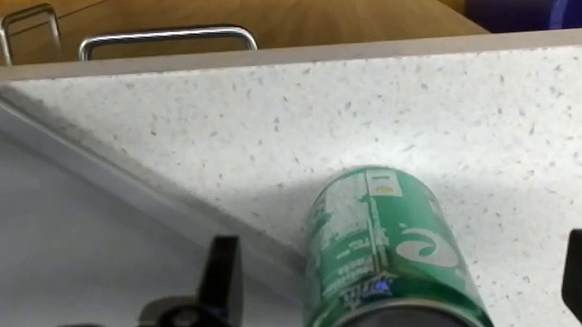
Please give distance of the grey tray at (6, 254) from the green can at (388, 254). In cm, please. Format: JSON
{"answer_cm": 18.3}
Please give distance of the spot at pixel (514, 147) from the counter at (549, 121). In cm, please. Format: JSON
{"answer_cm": 1.7}
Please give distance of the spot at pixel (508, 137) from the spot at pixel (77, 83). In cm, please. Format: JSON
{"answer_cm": 17.5}
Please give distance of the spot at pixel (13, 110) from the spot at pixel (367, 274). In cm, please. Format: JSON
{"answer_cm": 14.9}
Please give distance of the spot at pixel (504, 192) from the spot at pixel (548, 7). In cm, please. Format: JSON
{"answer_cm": 42.9}
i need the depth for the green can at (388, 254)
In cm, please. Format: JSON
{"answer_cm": 17.6}
